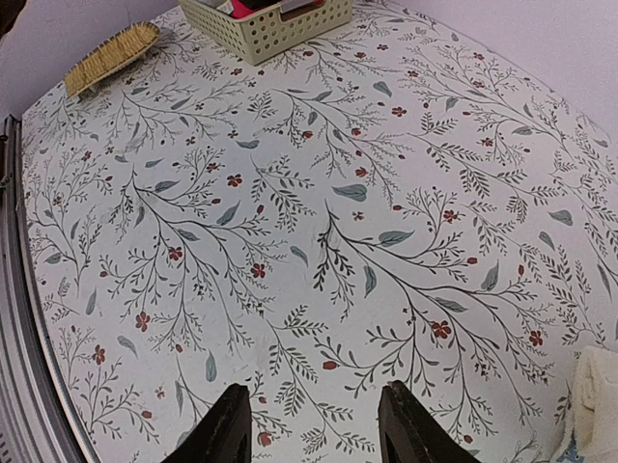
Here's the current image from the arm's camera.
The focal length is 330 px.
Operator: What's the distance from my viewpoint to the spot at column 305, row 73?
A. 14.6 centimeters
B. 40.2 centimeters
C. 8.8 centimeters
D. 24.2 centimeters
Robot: B.
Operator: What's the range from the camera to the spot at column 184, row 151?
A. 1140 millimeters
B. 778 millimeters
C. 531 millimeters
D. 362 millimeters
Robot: D.
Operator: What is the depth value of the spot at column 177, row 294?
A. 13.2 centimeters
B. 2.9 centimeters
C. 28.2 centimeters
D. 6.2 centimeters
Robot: C.
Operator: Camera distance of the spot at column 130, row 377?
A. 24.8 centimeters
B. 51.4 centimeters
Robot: A.
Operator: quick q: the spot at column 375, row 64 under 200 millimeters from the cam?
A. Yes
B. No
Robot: B.
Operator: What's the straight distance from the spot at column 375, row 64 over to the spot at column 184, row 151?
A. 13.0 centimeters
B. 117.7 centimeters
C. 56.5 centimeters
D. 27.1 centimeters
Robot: D.
